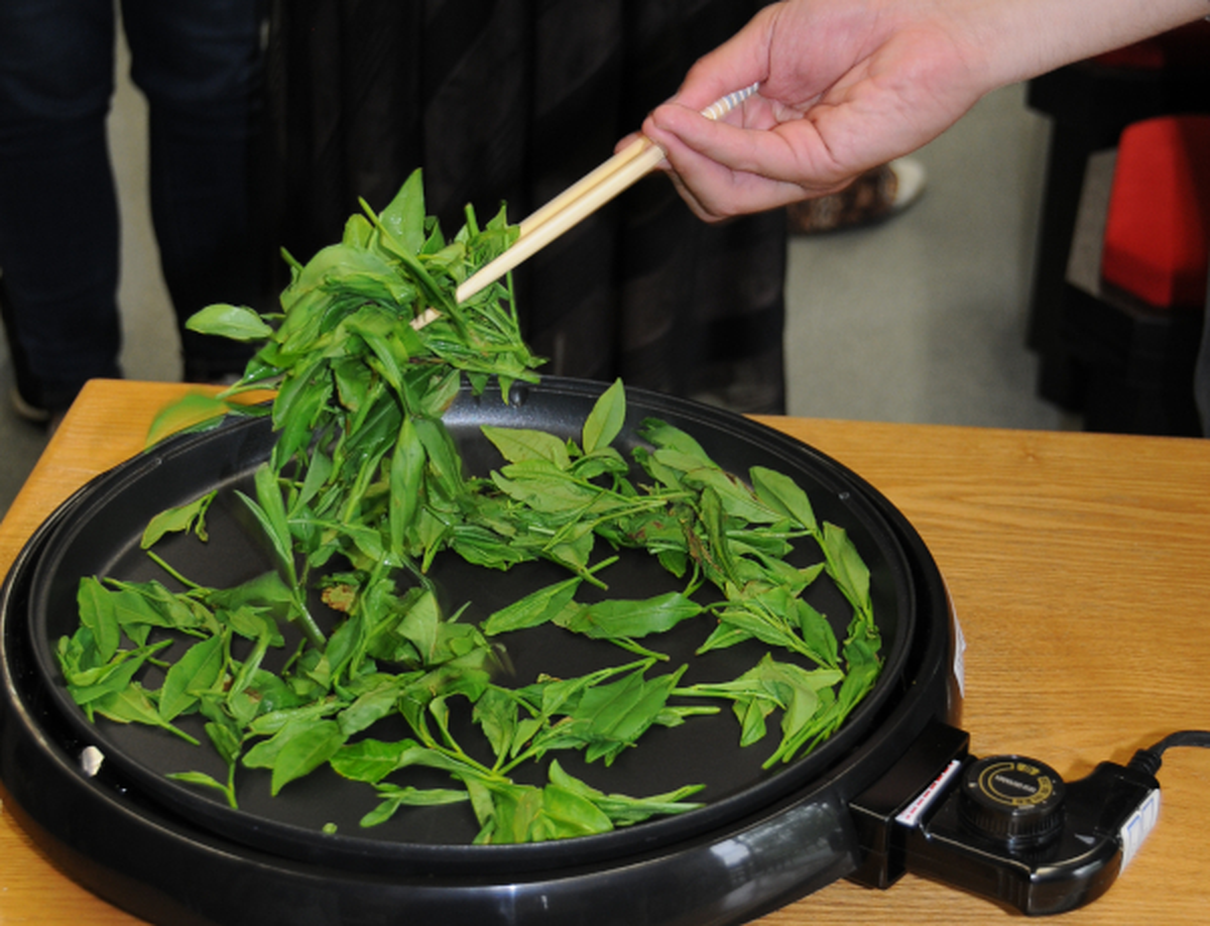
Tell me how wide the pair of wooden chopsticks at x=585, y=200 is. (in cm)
1.3 centimetres
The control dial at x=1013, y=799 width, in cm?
3.9 centimetres
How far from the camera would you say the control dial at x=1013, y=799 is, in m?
0.731 metres
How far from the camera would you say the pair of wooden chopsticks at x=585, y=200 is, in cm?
87.0 centimetres
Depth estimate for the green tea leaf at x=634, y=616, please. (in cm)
84.0 centimetres
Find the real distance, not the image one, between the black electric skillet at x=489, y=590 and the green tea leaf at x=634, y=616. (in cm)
7.7 centimetres
